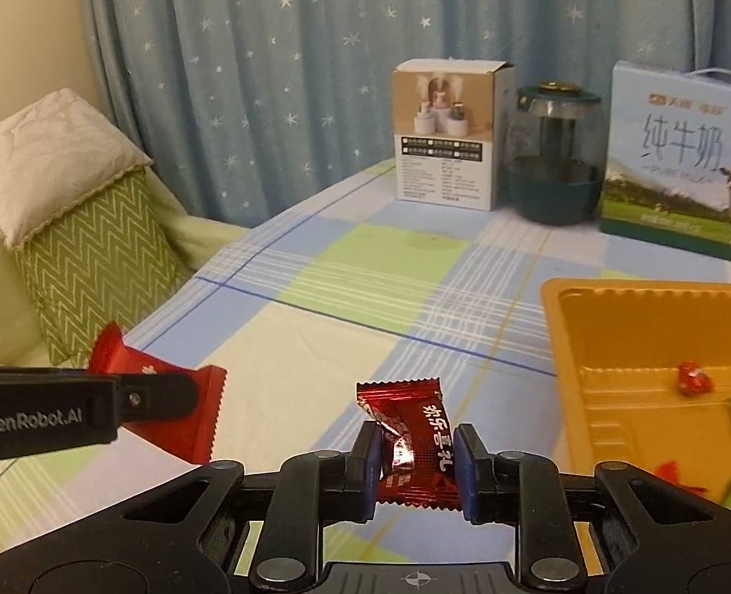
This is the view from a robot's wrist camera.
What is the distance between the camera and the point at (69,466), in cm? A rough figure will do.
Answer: about 31 cm
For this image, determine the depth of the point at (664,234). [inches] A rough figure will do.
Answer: about 18 in
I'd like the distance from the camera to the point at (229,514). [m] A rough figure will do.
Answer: about 0.08 m
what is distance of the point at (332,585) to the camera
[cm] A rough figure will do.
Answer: about 5 cm
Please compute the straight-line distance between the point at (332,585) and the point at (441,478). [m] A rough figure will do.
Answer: about 0.08 m
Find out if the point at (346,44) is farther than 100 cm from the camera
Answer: nope
